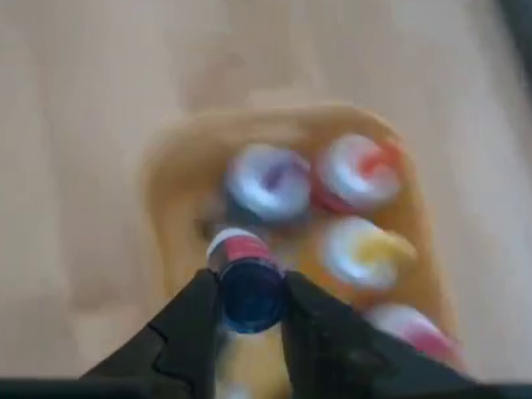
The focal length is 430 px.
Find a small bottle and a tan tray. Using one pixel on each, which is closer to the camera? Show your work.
Small bottle: pixel (368, 253), depth ≈ 18.5 cm
Tan tray: pixel (198, 146), depth ≈ 22.2 cm
Comparison: 18.5 < 22.2
Answer: small bottle
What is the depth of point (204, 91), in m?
0.30
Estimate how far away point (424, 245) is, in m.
0.21
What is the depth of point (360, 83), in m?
0.32
